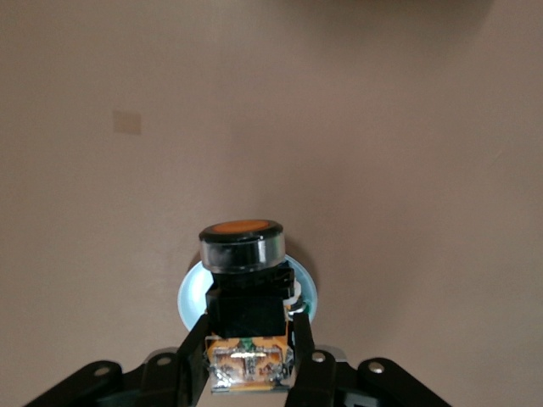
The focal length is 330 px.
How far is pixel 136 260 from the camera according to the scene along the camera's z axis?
429mm

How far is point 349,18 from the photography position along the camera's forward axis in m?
0.328

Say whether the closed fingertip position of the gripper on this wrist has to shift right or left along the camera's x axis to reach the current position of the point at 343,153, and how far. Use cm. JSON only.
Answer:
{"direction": "right", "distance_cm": 9.1}

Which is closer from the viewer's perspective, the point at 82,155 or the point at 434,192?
the point at 82,155

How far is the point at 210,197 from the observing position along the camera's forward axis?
39.9cm

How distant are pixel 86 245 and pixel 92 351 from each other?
186mm

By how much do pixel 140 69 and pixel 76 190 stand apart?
0.163 m

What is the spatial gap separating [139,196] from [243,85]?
0.590 feet

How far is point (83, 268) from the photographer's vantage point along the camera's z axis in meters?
0.431

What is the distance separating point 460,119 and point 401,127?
0.224 feet

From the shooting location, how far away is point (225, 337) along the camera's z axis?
0.134 meters

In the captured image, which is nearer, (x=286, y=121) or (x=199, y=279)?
(x=286, y=121)

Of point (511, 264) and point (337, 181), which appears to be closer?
point (337, 181)

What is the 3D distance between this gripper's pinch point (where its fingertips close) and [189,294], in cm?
30.8

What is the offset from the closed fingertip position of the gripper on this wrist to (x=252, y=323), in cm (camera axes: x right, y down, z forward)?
(0.1, -1.5, -3.0)

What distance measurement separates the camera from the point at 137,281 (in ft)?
1.452

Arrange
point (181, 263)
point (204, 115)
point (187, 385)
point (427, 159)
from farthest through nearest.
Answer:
point (181, 263), point (427, 159), point (204, 115), point (187, 385)

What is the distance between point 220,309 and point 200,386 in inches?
1.26

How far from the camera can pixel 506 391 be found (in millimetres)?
570

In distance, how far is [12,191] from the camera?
38.4 cm

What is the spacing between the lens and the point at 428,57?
1.136ft

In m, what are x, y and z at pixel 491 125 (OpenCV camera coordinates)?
(0.253, -0.096, 0.379)

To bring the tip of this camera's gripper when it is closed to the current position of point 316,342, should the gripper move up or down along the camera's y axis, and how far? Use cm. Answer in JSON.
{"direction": "down", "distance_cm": 14.5}

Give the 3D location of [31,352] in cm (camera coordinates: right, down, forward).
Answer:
(-36.1, 21.6, 48.5)

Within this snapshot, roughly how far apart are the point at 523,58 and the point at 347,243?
0.282 meters

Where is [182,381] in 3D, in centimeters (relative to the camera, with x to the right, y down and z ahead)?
(-3.1, 6.0, 11.1)

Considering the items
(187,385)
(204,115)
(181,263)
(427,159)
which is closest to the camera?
(187,385)
